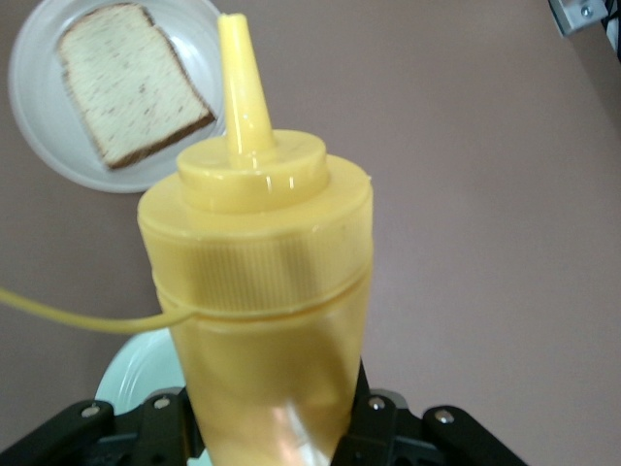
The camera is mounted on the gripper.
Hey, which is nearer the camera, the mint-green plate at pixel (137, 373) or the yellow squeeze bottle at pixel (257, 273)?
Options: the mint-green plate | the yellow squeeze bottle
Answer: the yellow squeeze bottle
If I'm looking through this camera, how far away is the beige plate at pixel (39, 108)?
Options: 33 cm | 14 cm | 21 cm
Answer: 33 cm
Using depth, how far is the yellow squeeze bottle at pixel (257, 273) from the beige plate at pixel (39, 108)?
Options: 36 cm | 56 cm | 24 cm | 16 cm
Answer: 36 cm
